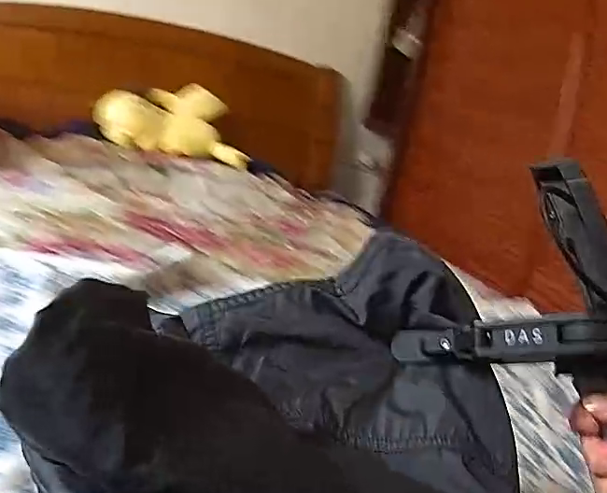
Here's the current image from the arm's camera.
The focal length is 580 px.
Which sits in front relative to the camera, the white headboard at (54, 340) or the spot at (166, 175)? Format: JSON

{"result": null}

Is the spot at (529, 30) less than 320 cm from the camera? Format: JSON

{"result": true}

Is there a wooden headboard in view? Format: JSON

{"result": true}

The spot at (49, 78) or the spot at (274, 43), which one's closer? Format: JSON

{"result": "spot at (49, 78)"}

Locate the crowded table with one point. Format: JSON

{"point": null}

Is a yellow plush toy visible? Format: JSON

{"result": true}

